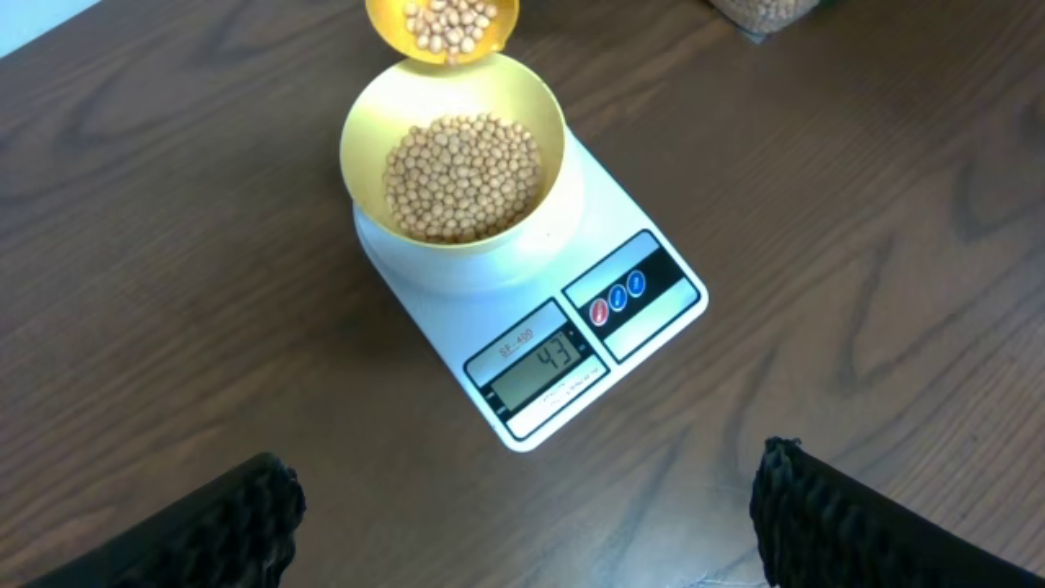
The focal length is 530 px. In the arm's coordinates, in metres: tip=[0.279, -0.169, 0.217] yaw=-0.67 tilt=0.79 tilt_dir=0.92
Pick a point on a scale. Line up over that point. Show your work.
Scale: pixel (629, 206)
Spot straight below the gripper: (527, 479)
Error right in the picture: about 0.062 m
Error up in the picture: about 0.162 m
Picture right, in the arm's axes = (cos(yaw), sin(yaw)) = (cos(-0.67), sin(-0.67)) = (0.784, -0.621)
Picture up, in the arm's axes = (-sin(yaw), cos(yaw)) = (0.621, 0.784)
Move = error right * picture right + error up * picture up = 0.062 * (0.784, -0.621) + 0.162 * (0.621, 0.784) = (0.149, 0.089) m
Target = tip + move = (0.279, -0.169) + (0.149, 0.089) = (0.428, -0.080) m
Distance to move = sqrt(0.149^2 + 0.089^2) = 0.174 m
Lined up already (within 0.02 m)? 0.174 >= 0.02, so no
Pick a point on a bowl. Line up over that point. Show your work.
Bowl: pixel (549, 126)
Spot straight below the gripper: (527, 479)
Error right in the picture: about 0.010 m
Error up in the picture: about 0.184 m
Picture right, in the arm's axes = (cos(yaw), sin(yaw)) = (cos(-0.67), sin(-0.67)) = (0.784, -0.621)
Picture up, in the arm's axes = (-sin(yaw), cos(yaw)) = (0.621, 0.784)
Move = error right * picture right + error up * picture up = 0.010 * (0.784, -0.621) + 0.184 * (0.621, 0.784) = (0.122, 0.138) m
Target = tip + move = (0.279, -0.169) + (0.122, 0.138) = (0.401, -0.031) m
Distance to move = sqrt(0.122^2 + 0.138^2) = 0.184 m
Lined up already (within 0.02 m)? 0.184 >= 0.02, so no
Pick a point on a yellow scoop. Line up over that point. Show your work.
Yellow scoop: pixel (441, 25)
Spot straight below the gripper: (527, 479)
Error right in the picture: about -0.042 m
Error up in the picture: about 0.194 m
Picture right, in the arm's axes = (cos(yaw), sin(yaw)) = (cos(-0.67), sin(-0.67)) = (0.784, -0.621)
Picture up, in the arm's axes = (-sin(yaw), cos(yaw)) = (0.621, 0.784)
Move = error right * picture right + error up * picture up = -0.042 * (0.784, -0.621) + 0.194 * (0.621, 0.784) = (0.088, 0.178) m
Target = tip + move = (0.279, -0.169) + (0.088, 0.178) = (0.367, 0.009) m
Distance to move = sqrt(0.088^2 + 0.178^2) = 0.199 m
Lined up already (within 0.02 m)? 0.199 >= 0.02, so no
